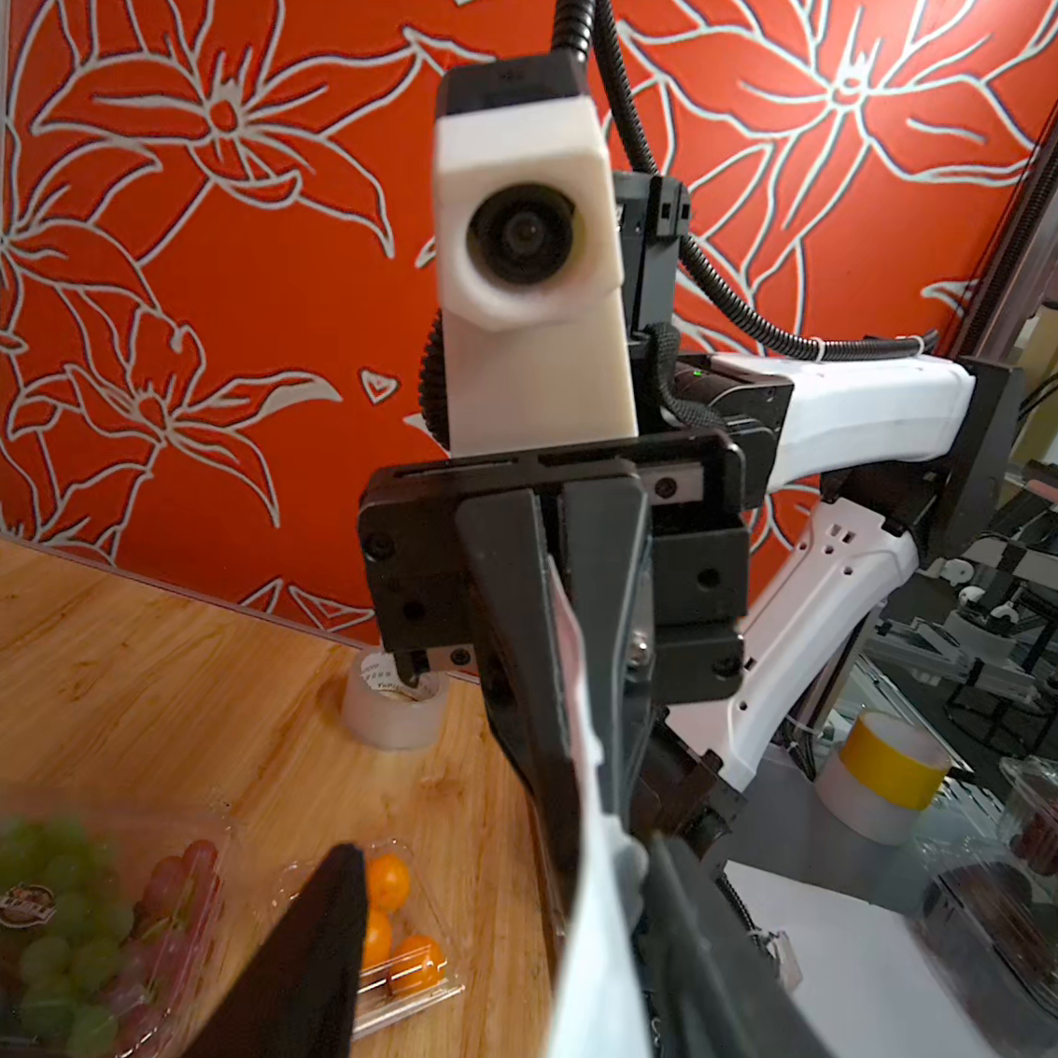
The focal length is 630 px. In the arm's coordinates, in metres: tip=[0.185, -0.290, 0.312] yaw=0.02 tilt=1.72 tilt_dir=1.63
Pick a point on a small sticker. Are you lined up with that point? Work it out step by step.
Small sticker: pixel (24, 909)
Going straight down, the gripper lands: below the picture
Gap right in the picture ≈ -0.166 m
Gap up in the picture ≈ 0.141 m
Picture right, in the arm's axes = (cos(yaw), sin(yaw)) = (cos(0.02), sin(0.02)) = (1.000, 0.020)
Picture up, in the arm's axes = (-sin(yaw), cos(yaw)) = (-0.020, 1.000)
Move = gap right × picture right + gap up × picture up = -0.166 × (1.000, 0.020) + 0.141 × (-0.020, 1.000) = (-0.169, 0.138) m
New position = tip + move = (0.185, -0.290) + (-0.169, 0.138) = (0.016, -0.152) m
Length of the move = √((-0.169)² + 0.138²) = 0.218 m
Lined up (within 0.02 m)? 0.218 ≥ 0.02, so no
